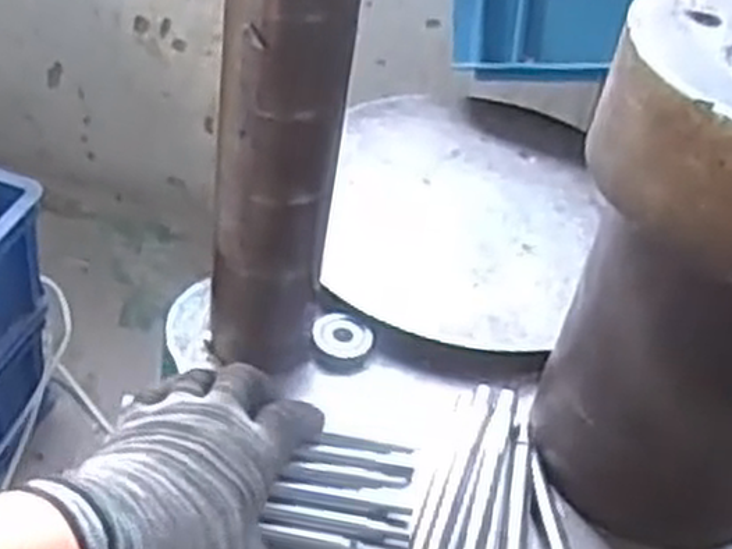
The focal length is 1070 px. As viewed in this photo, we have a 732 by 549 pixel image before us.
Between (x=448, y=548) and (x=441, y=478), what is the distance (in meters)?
0.04

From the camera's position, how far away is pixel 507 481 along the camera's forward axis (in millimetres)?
591

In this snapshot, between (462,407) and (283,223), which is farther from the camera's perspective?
(462,407)

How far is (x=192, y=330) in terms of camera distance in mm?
657

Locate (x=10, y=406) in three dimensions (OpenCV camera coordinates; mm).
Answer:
(-354, 132, 1033)

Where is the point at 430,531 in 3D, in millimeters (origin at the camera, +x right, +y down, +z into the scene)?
(32, 132, 566)

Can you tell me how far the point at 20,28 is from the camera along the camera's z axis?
1.30 metres

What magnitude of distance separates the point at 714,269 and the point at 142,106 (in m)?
0.96

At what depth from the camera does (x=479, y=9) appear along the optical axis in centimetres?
80.2

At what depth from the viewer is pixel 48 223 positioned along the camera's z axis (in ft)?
4.41

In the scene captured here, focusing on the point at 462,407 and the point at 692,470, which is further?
the point at 462,407

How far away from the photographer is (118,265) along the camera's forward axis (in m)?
1.30

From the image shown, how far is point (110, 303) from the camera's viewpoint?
126.6 centimetres

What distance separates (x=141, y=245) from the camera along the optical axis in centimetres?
134.0

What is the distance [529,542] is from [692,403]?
0.11m

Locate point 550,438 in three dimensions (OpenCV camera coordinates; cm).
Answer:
(9.8, 8.9, 60.7)

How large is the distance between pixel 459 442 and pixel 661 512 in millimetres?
106

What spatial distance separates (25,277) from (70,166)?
418mm

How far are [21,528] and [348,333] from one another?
0.915ft

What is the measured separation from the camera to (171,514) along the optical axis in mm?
469
